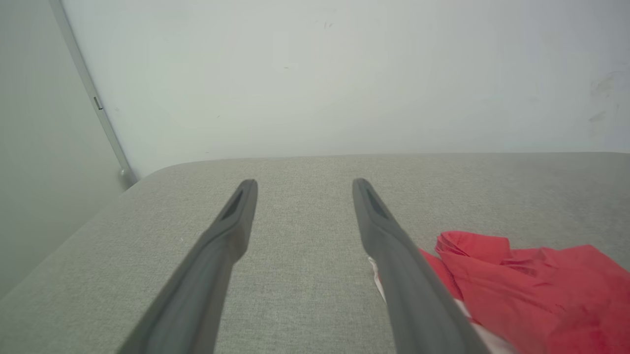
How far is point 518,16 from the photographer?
0.535 meters

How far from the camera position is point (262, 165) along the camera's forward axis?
19.03 inches

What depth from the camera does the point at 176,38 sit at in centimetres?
60.1

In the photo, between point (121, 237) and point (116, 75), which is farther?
point (116, 75)

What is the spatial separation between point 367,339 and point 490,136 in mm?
698

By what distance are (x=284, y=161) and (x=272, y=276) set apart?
0.275 metres

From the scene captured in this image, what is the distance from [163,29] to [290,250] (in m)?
0.651

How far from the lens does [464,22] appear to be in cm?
55.0

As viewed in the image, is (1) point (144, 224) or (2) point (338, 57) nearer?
(1) point (144, 224)

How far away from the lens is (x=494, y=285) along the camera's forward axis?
0.159 m

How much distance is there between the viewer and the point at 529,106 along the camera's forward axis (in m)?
0.628

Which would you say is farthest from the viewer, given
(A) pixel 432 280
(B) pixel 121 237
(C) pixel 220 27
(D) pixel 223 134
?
(D) pixel 223 134

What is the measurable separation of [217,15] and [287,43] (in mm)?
178

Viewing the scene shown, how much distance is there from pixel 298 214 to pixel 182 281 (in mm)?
268

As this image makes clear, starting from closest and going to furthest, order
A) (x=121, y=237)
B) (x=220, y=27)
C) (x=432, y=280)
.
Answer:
(x=432, y=280), (x=121, y=237), (x=220, y=27)

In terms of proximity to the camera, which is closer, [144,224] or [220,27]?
[144,224]

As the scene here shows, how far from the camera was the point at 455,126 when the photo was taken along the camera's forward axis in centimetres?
66.5

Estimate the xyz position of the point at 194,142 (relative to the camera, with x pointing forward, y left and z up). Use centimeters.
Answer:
(73.8, 37.0, 7.9)

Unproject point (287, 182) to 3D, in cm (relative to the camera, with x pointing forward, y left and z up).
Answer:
(40.6, 4.7, -2.4)

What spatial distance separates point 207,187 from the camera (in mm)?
412

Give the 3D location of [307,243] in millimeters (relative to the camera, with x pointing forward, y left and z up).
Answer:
(281, 9, -87)

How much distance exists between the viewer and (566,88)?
601 millimetres

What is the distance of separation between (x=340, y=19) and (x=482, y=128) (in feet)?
1.575
